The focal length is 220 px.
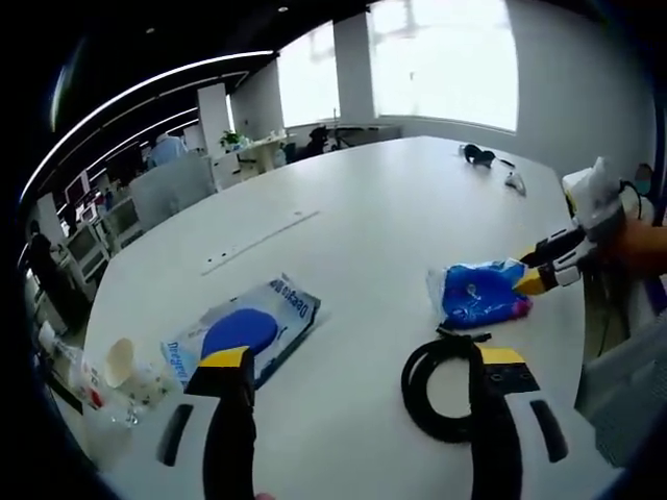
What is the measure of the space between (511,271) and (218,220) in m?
0.686

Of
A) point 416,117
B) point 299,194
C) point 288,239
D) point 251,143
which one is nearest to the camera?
point 288,239

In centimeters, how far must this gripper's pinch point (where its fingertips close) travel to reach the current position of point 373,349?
11.2

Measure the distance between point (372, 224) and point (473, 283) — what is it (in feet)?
0.801

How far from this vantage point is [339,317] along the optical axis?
0.261 m

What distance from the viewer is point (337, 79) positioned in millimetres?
2423

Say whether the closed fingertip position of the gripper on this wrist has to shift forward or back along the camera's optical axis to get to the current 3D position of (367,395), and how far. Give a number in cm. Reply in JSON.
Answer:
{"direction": "forward", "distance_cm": 5.6}

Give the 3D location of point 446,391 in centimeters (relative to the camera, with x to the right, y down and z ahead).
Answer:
(8.9, 13.0, 17.2)

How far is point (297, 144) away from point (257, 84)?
3.256 meters

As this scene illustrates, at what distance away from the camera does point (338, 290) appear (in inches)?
11.79

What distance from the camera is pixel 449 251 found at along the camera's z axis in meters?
0.346

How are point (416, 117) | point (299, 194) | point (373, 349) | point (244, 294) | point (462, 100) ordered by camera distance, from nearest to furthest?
point (373, 349) < point (244, 294) < point (299, 194) < point (462, 100) < point (416, 117)

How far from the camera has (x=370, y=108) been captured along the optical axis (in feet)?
7.832

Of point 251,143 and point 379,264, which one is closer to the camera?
point 379,264

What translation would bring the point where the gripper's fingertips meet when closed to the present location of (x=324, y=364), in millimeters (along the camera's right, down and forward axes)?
(-29, 62, 87)

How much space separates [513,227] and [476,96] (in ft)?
6.786

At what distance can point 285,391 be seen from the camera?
18.6cm

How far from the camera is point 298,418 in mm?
162

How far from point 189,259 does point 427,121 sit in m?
2.493

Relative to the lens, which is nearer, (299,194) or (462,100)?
(299,194)

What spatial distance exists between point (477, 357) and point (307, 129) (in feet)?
9.686

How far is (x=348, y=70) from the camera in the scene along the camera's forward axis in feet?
7.259

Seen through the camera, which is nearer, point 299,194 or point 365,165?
point 299,194

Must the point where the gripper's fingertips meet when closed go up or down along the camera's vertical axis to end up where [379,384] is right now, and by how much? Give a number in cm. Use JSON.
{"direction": "down", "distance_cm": 7.4}

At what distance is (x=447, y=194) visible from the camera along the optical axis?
0.543m

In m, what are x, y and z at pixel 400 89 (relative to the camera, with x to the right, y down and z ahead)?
(0.547, -1.981, 2.015)

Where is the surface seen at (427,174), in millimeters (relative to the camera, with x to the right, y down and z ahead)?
(252, -282, 692)
